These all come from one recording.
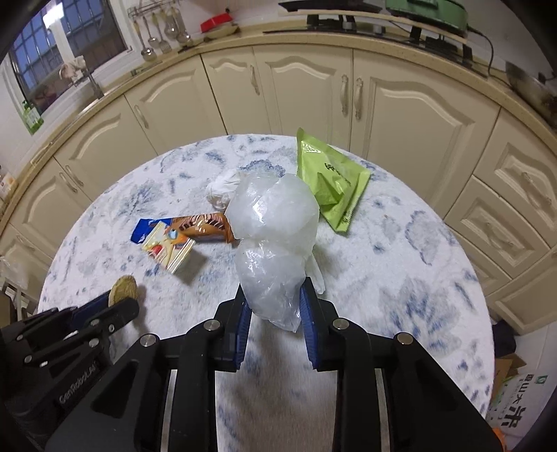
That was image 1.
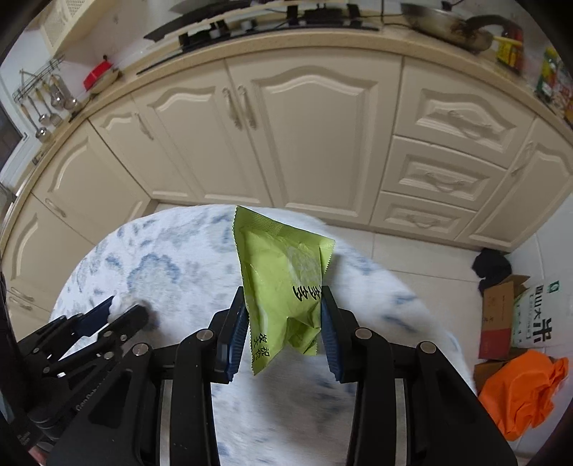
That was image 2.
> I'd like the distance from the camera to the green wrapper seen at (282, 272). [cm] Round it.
Approx. 10 cm
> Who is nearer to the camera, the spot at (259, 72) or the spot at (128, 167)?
The spot at (259, 72)
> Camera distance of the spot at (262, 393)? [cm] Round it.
Approx. 12 cm
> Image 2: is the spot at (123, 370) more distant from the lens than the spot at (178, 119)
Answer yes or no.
No
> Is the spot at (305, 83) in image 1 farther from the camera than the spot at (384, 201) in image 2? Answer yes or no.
No
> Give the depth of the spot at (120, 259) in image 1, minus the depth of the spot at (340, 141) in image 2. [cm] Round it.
-36 cm
